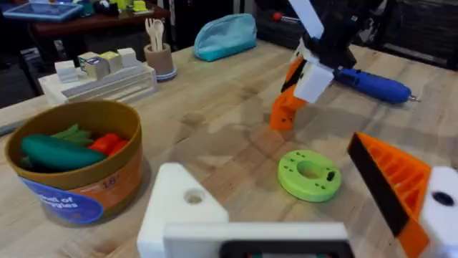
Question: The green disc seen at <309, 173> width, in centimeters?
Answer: 8.5 cm

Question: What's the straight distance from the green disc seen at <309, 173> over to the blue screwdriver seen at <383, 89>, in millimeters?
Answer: 315 mm

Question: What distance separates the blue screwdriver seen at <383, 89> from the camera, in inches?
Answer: 22.2 in

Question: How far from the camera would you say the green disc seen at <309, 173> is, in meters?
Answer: 0.392 m

